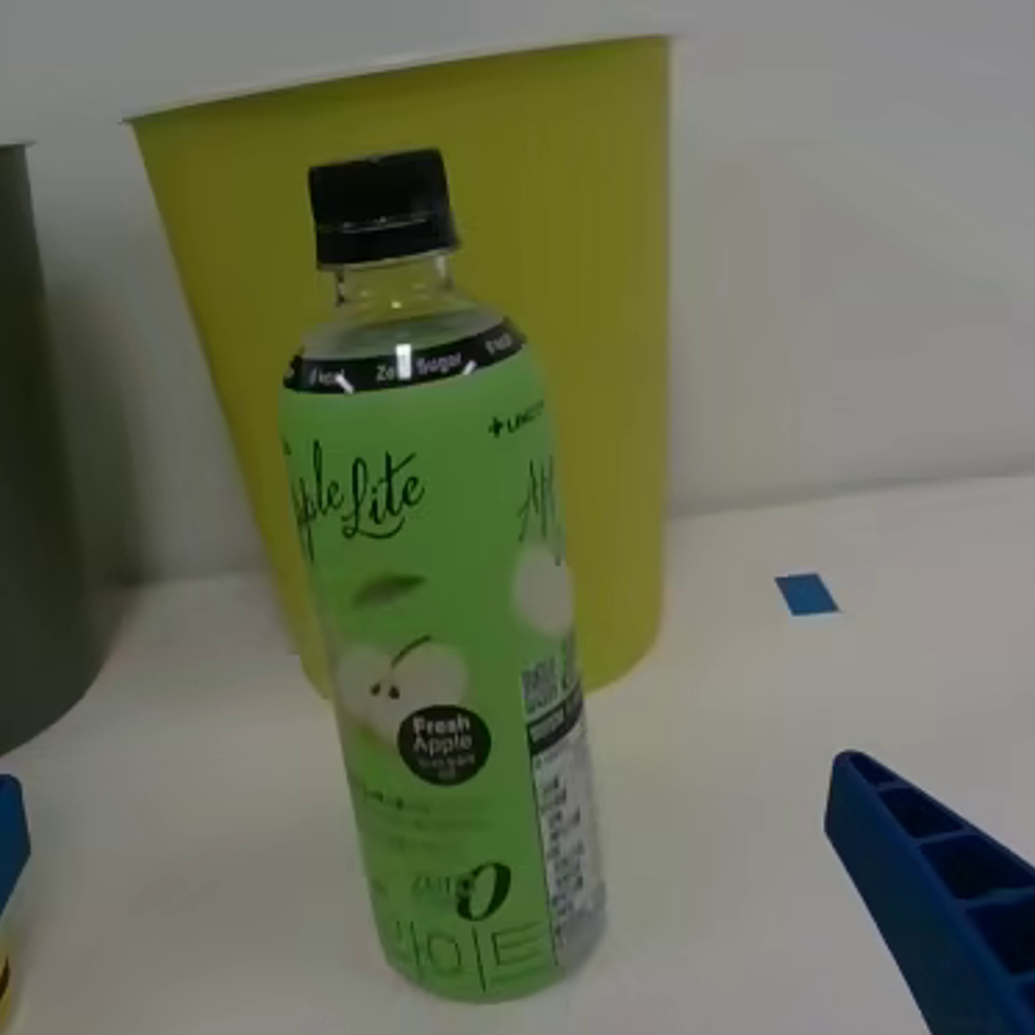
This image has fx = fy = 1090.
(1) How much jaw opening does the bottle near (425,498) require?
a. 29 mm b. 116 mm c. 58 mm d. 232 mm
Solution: c
